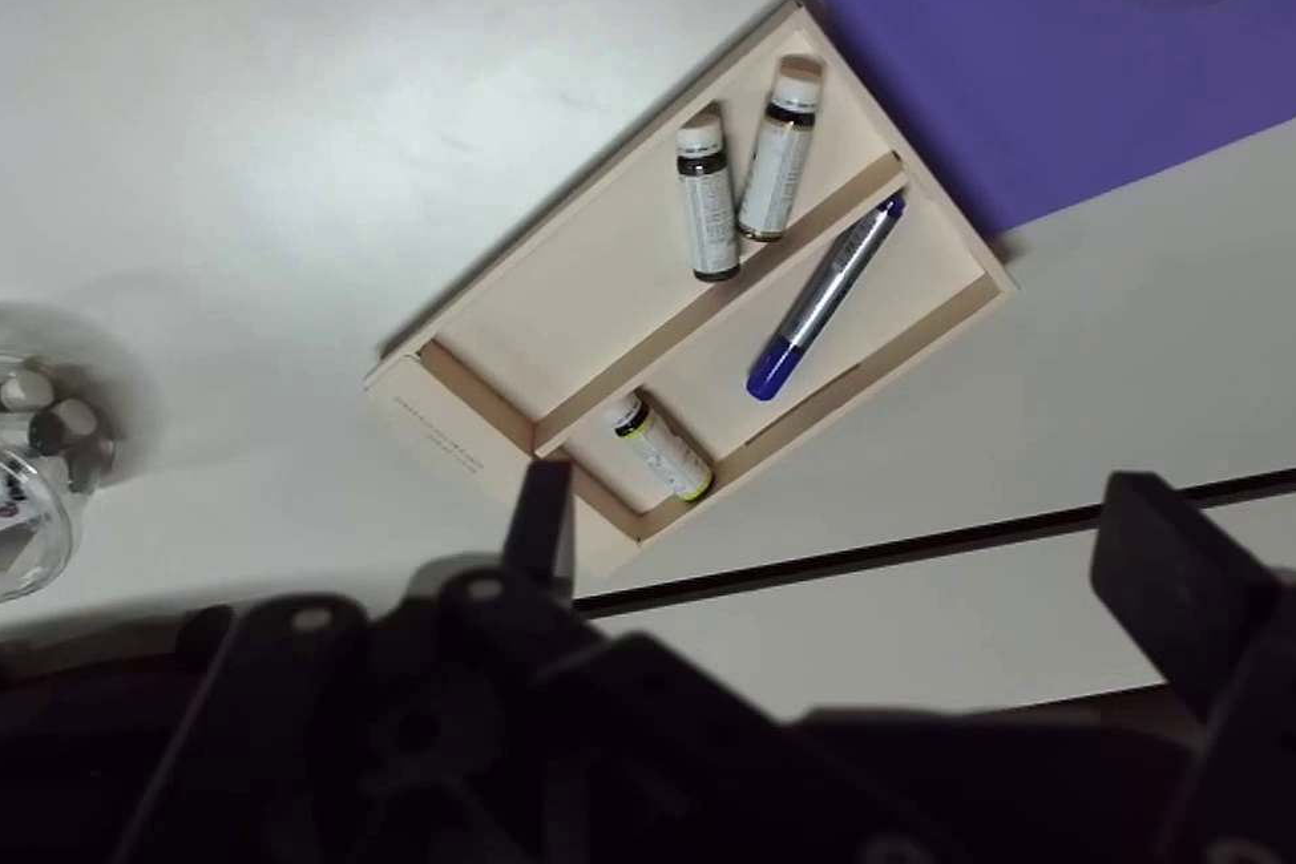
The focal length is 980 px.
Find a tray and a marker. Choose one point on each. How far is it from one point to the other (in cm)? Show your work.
Tray: at (554, 322), depth: about 51.2 cm
Marker: at (826, 297), depth: about 48.8 cm
Offset in the image plane: about 13.9 cm
Depth offset = 51.2 - 48.8 = 2.4 cm
Total distance = sqrt(offset in the image plane^2 + depth offset^2) = sqrt(13.9^2 + 2.4^2) = 14.1 cm
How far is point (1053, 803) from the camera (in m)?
0.086
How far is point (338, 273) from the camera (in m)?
0.500
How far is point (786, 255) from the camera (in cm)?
47.5
